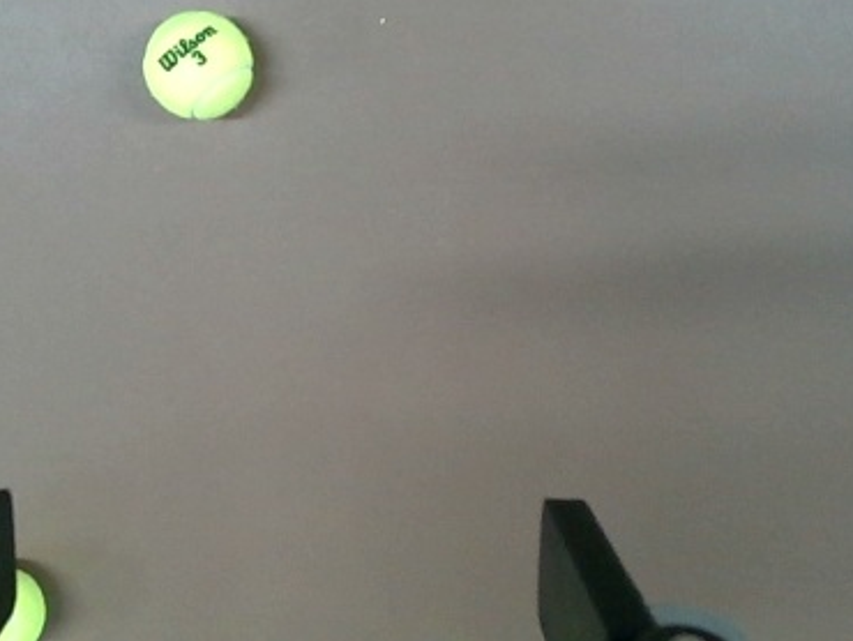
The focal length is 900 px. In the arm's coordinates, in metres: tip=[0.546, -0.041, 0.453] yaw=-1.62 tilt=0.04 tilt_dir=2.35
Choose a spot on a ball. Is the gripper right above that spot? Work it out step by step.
Ball: at (199, 65)
Going straight down, the gripper lands at: (338, 222)
Offset right in the picture ≈ -0.081 m
Offset up in the picture ≈ 0.107 m
Picture right, in the arm's axes = (cos(yaw), sin(yaw)) = (cos(-1.62), sin(-1.62)) = (-0.049, -0.999)
Picture up, in the arm's axes = (-sin(yaw), cos(yaw)) = (0.999, -0.049)
Move = offset right * picture right + offset up * picture up = -0.081 * (-0.049, -0.999) + 0.107 * (0.999, -0.049) = (0.111, 0.076) m
Goal = tip + move = (0.546, -0.041) + (0.111, 0.076) = (0.657, 0.035) m
Distance to move = sqrt(0.111^2 + 0.076^2) = 0.135 m
Lined up (within 0.02 m)? 0.135 >= 0.02, so no
